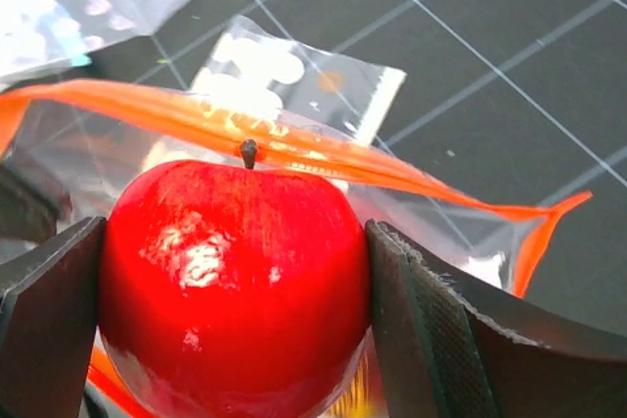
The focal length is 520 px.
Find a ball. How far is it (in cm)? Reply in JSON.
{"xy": [218, 305], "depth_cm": 11.1}
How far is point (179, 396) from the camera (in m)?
0.118
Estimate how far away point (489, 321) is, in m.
0.077
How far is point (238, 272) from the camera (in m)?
0.112
